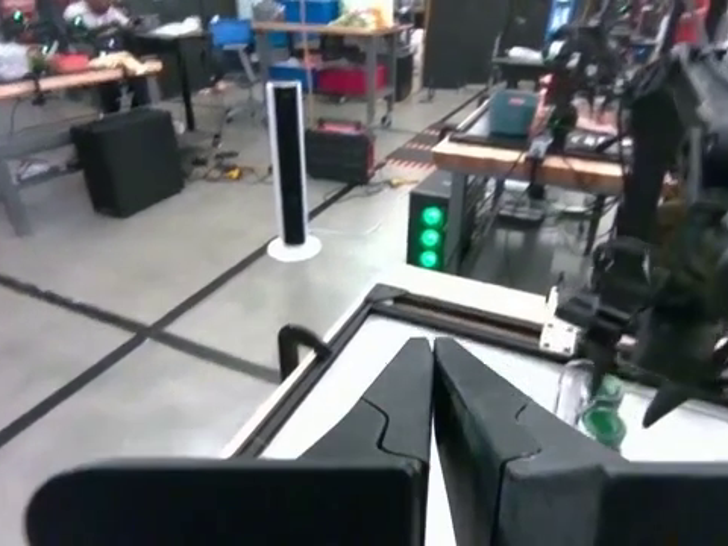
Between the spot at pixel x=164, y=369 and the spot at pixel x=296, y=175, the one that lies farther from the camera is the spot at pixel x=296, y=175.
Between the spot at pixel x=467, y=217 and the spot at pixel x=12, y=481, the one that lies farther from the camera is the spot at pixel x=467, y=217.
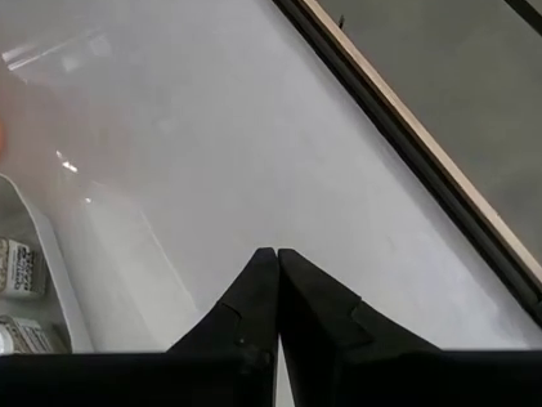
Between the spot at pixel x=525, y=192 and the spot at pixel x=457, y=294, the one that lies farther from the camera is the spot at pixel x=525, y=192.
Between the spot at pixel x=416, y=99 and the spot at pixel x=390, y=200, the one that lies farther from the camera is the spot at pixel x=416, y=99.
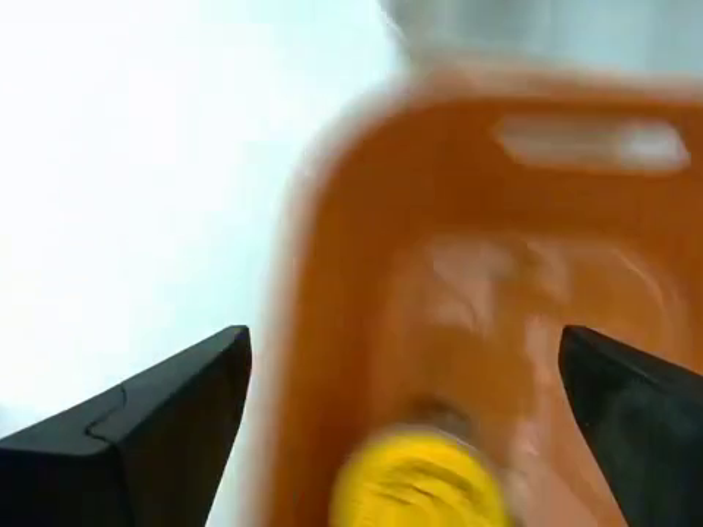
Between the spot at pixel x=255, y=132 and the spot at pixel x=576, y=341, the one that lies farther from the camera is the spot at pixel x=255, y=132.
Between the spot at pixel x=361, y=201 and the spot at pixel x=592, y=375, the one that lies farther from the camera is the spot at pixel x=361, y=201.
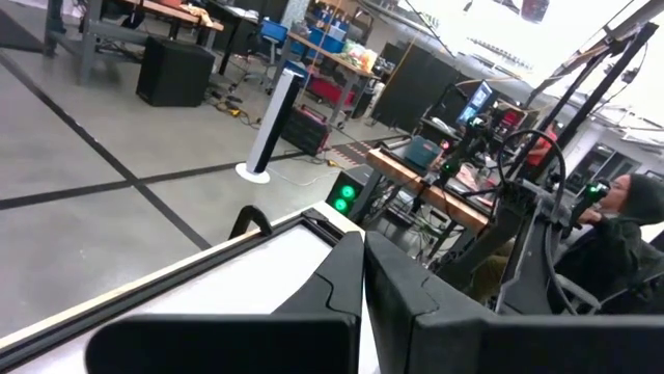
Between the spot at pixel x=488, y=212 and the spot at pixel x=646, y=97, the one that lies farther from the camera is the spot at pixel x=646, y=97.
Between the spot at pixel x=112, y=69 and the spot at pixel x=92, y=252, the one that lies farther from the camera is the spot at pixel x=112, y=69.
